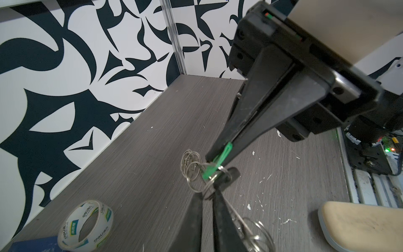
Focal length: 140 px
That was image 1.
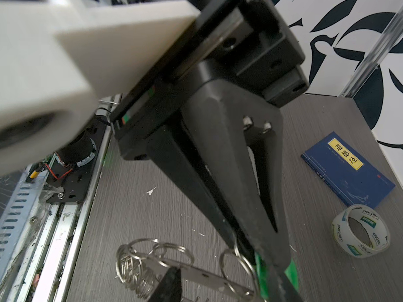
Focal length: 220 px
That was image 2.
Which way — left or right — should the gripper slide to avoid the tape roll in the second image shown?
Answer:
left
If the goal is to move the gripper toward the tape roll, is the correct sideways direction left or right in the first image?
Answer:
left
